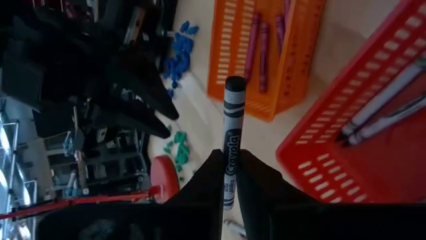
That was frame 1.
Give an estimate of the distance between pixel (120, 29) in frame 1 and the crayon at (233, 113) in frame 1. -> About 16.9 cm, straight-line.
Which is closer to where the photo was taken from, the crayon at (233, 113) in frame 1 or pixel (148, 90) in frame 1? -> The crayon at (233, 113) in frame 1, by the look of it.
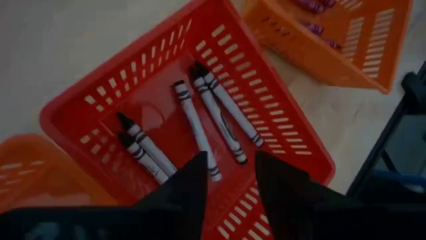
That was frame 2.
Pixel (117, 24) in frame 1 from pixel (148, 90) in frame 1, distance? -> Just about 6.4 cm.
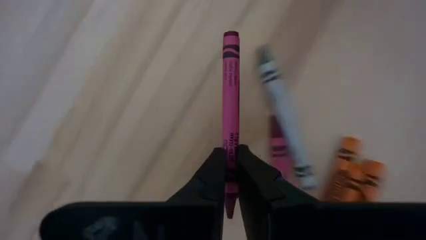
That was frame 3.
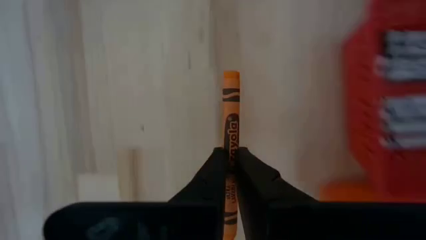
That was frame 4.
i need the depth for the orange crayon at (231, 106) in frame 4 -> I'd say 10.5 cm.
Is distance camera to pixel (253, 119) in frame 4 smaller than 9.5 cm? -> No.
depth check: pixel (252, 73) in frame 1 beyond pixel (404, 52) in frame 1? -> Yes.
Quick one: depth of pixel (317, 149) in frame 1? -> Estimated at 19.6 cm.
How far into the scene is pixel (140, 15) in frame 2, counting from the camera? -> I'd say 15.9 cm.
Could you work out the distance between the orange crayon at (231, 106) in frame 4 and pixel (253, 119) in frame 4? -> It comes to 7.3 cm.
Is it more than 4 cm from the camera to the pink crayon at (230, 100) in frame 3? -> Yes.
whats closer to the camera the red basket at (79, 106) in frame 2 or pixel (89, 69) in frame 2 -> That would be the red basket at (79, 106) in frame 2.
